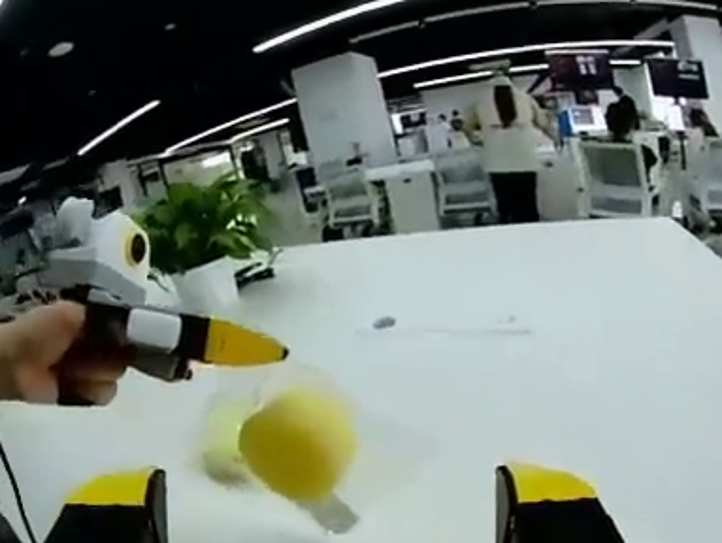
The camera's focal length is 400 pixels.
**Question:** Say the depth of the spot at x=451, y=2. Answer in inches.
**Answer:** 165.6 in

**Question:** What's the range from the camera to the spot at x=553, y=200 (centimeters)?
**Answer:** 279.1 cm

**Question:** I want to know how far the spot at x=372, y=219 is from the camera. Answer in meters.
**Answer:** 3.502 m

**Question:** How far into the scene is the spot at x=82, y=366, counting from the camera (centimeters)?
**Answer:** 22.0 cm

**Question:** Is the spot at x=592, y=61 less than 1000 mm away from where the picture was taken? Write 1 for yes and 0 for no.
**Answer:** 0

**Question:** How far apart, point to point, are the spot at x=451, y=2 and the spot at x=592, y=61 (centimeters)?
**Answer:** 245.6 cm

